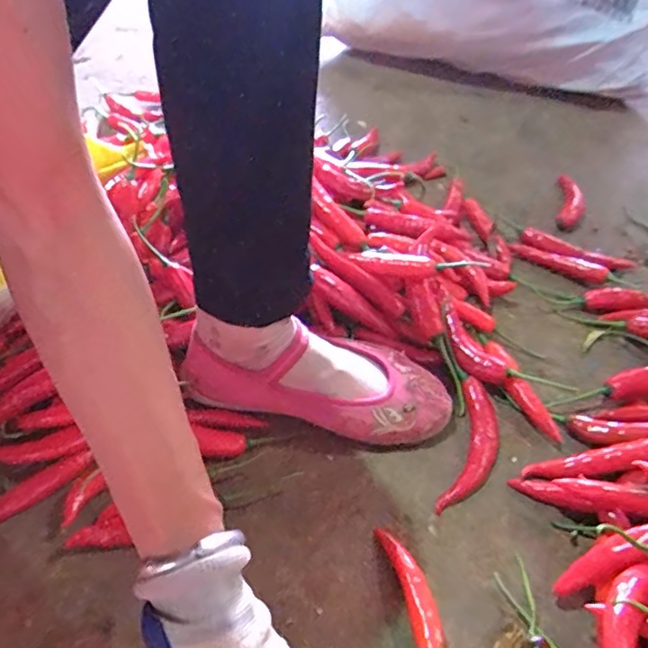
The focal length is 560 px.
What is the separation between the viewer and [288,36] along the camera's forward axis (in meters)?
0.334

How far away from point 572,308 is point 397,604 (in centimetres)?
33.7

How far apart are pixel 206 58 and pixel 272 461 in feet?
0.967

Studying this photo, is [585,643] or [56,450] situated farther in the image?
[56,450]

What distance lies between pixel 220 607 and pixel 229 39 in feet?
1.058

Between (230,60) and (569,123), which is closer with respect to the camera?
(230,60)

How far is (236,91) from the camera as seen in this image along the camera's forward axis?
0.357 meters

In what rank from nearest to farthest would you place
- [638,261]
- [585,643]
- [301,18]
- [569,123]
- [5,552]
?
[301,18]
[585,643]
[5,552]
[638,261]
[569,123]

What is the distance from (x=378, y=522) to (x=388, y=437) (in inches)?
2.62

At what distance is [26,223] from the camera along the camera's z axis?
287mm

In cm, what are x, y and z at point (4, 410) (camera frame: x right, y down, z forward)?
(-26.2, 7.1, 46.1)

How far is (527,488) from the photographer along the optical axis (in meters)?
0.436

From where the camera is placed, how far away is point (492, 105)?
816 mm

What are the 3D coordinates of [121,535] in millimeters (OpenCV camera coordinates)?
(-146, 154, 406)

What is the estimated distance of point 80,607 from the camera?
0.386m

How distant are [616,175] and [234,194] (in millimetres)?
574

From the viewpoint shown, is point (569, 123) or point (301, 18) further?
point (569, 123)

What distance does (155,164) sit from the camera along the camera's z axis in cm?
57.3

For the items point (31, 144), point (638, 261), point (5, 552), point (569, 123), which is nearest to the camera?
point (31, 144)

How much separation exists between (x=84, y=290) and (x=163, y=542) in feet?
0.450

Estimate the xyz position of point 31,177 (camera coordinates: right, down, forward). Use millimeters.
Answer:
(-142, -71, 275)

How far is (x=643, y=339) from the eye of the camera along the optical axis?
1.737 feet

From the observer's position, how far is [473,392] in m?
0.484
